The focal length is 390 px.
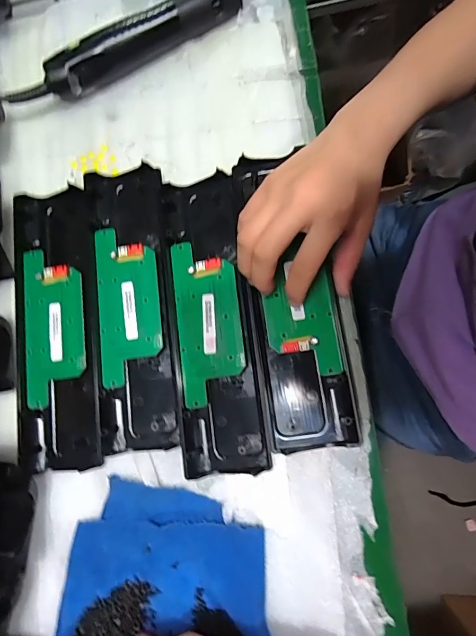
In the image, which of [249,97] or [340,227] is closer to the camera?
[340,227]

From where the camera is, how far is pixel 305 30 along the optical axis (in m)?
0.37

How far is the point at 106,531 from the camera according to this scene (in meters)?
0.31

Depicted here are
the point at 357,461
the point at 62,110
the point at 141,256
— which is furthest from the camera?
the point at 62,110

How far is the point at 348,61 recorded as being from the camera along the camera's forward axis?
0.86 m

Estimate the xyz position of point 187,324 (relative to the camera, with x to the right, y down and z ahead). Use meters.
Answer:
(-0.042, 0.006, 0.328)

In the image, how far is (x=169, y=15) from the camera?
359mm

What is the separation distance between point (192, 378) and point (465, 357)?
0.27m

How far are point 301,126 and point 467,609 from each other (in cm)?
112.1

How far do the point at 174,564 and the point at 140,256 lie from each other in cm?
25.1

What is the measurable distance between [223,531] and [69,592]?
0.433 feet

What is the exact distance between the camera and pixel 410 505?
0.96m

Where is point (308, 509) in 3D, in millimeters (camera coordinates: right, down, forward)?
(54, 148, 300)

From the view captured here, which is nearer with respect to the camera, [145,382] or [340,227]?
[340,227]

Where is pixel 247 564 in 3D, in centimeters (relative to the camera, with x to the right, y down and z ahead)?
(0.7, 18.5, 29.3)

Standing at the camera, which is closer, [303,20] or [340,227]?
[340,227]

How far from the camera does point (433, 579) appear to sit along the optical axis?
0.95 metres

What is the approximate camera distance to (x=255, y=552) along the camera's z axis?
11.65 inches

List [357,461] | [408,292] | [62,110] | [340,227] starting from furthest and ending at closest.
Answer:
1. [408,292]
2. [62,110]
3. [357,461]
4. [340,227]

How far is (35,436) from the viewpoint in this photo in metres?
0.33

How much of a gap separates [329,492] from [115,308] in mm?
232

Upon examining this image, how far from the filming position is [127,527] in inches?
12.18

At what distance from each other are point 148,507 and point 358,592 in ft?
0.57
